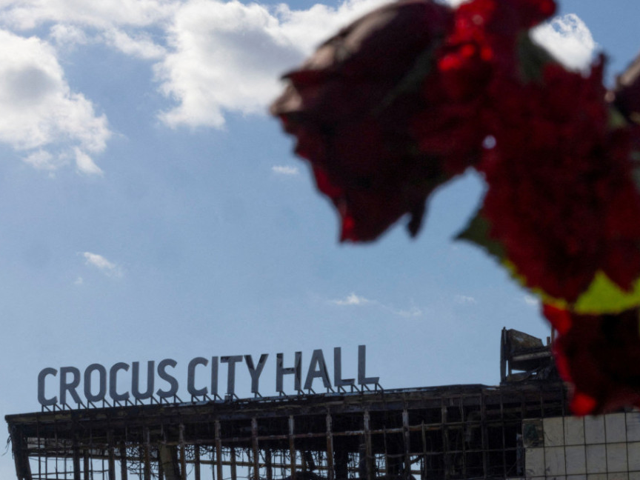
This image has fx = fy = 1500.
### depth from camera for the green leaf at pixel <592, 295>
38.7 centimeters

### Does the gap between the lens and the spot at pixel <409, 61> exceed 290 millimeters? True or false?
true

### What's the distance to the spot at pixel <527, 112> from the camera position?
36.7 centimeters

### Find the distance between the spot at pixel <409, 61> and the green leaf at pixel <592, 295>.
7.7 centimeters

